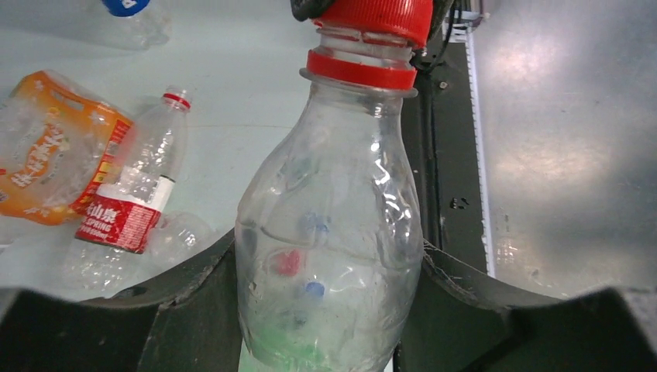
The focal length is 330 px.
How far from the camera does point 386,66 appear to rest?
82 mm

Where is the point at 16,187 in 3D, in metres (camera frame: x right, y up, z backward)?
(-0.305, -0.001, -0.321)

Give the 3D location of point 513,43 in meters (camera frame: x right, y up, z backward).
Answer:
(0.271, 0.212, -0.490)

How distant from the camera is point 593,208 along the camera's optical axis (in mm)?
449

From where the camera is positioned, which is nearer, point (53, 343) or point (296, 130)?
point (53, 343)

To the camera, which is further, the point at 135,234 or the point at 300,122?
the point at 135,234

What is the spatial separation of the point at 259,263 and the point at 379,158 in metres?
0.04

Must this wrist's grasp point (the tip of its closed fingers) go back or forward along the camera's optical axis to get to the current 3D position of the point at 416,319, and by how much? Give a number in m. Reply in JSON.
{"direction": "back", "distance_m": 0.044}

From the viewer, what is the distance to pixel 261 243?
3.65 inches

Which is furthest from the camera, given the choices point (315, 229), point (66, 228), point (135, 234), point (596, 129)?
point (596, 129)

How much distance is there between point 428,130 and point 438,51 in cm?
11.8

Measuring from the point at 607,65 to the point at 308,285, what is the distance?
24.79 inches

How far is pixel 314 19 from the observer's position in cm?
8.0

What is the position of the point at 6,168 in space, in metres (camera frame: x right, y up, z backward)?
(-0.319, 0.018, -0.325)

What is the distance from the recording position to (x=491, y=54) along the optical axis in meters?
0.48

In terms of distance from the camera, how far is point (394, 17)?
0.247 feet

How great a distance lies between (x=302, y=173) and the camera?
89 mm

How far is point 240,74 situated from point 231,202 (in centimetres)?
16.6

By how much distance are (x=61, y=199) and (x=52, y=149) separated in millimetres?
51

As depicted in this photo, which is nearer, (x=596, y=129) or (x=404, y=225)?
(x=404, y=225)

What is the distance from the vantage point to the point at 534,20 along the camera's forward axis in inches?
19.89

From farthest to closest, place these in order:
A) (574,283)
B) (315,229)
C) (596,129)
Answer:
(596,129) > (574,283) > (315,229)

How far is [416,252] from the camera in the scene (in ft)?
0.32

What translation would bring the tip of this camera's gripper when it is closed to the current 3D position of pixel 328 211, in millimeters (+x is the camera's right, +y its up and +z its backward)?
(2, 11, 62)

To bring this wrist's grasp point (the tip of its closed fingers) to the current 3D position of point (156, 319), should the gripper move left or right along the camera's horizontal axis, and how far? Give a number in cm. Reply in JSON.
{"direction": "left", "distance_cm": 3.0}

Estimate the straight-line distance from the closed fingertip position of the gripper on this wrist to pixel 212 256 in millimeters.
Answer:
59

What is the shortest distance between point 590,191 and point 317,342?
1.677ft
